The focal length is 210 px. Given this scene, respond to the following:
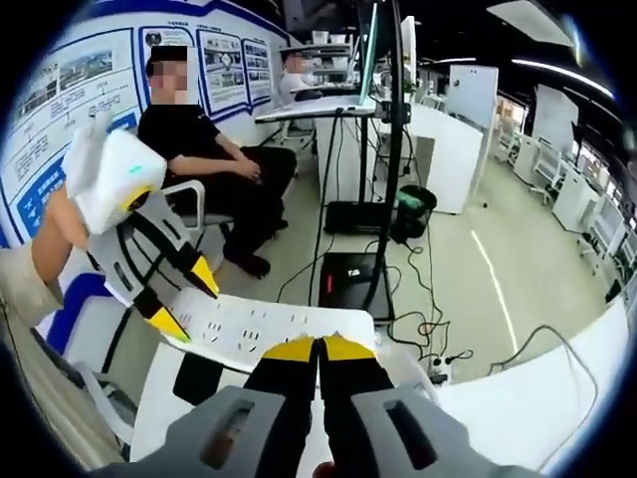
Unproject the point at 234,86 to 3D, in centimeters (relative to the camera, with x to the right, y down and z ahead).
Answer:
(-105.5, -197.6, 194.6)

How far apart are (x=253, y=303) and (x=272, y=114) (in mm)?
425

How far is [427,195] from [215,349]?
1.40m

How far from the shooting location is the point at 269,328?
0.18 m

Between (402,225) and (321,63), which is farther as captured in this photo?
(321,63)

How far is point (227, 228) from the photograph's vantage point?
1.16m

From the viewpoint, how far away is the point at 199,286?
195 millimetres

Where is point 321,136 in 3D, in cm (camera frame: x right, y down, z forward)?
(2.7, -70.3, 127.3)

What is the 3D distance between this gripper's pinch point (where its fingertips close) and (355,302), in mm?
880

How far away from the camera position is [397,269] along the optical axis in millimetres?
1160

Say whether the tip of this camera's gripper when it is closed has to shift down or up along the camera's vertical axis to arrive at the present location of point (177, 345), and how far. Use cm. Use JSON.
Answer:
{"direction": "down", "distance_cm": 5.6}

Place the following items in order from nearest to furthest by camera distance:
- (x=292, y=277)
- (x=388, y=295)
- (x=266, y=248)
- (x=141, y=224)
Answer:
1. (x=141, y=224)
2. (x=388, y=295)
3. (x=292, y=277)
4. (x=266, y=248)

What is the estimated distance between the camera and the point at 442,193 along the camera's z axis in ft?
4.58

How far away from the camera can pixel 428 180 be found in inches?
53.16

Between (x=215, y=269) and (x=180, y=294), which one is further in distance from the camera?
(x=215, y=269)

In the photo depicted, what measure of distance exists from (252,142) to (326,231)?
2192 millimetres

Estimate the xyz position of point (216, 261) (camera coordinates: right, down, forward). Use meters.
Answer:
(-0.652, 0.122, 1.235)

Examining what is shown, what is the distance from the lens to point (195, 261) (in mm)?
186

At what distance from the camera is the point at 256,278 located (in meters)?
1.17

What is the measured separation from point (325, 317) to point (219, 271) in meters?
1.21

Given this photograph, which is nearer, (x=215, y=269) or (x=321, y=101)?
(x=321, y=101)

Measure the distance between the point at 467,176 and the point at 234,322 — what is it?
1.71 metres

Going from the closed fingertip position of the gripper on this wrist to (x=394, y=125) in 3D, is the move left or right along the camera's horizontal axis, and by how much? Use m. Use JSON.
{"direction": "right", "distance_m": 0.200}

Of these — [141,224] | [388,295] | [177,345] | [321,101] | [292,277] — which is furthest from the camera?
[292,277]

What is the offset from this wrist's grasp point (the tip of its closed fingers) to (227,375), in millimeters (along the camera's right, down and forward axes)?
(-97, 72, 29)

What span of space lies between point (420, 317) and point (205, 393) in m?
1.03

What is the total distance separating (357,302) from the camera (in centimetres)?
95.9
